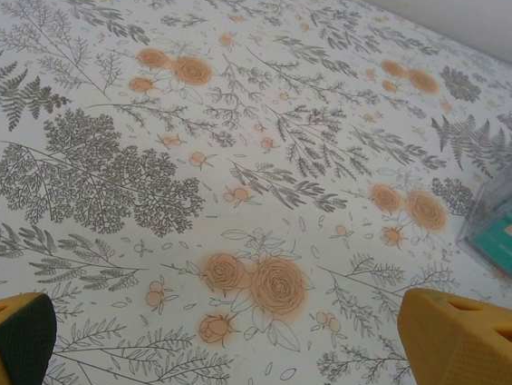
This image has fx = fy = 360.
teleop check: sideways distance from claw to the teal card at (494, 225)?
right 235 millimeters
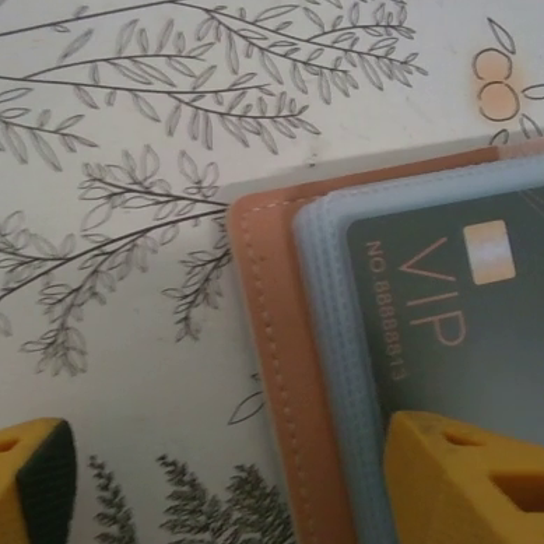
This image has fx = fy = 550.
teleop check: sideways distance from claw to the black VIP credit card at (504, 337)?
right 52 millimeters
